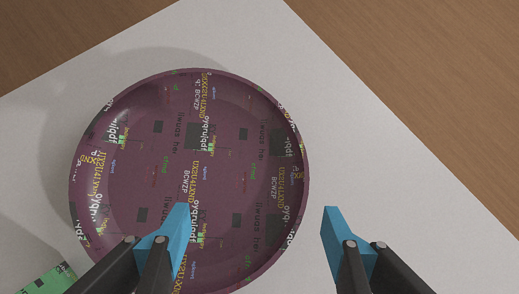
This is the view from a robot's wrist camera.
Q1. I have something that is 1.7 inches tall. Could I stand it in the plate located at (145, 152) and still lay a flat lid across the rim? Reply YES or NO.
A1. NO.

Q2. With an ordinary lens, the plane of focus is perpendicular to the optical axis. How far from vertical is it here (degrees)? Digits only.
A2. 73

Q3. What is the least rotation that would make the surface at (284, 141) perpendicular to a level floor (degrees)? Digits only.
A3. 51

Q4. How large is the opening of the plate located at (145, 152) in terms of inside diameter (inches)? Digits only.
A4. 8.0

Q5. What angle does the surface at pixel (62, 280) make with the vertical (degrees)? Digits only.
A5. 0

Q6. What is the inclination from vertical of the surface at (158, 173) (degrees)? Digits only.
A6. 90

